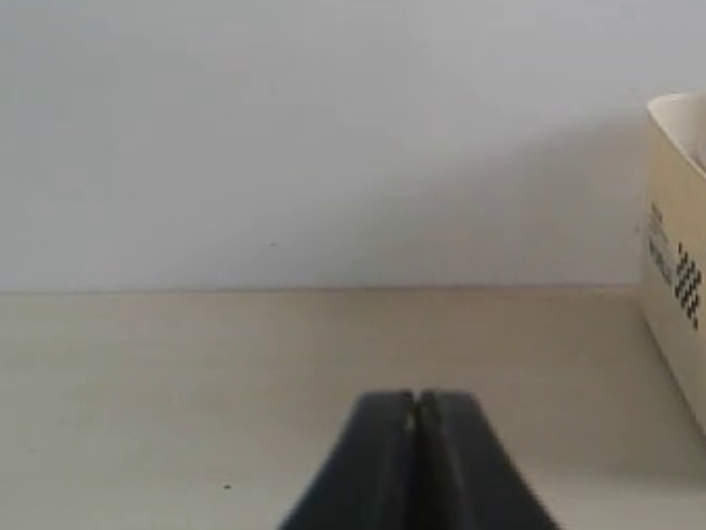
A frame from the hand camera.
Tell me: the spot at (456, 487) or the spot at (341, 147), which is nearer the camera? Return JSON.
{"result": "spot at (456, 487)"}
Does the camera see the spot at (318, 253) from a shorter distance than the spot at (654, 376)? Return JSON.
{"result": false}
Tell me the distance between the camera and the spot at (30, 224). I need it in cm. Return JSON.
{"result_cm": 68.8}
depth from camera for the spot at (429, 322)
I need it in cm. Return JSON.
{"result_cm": 67.3}
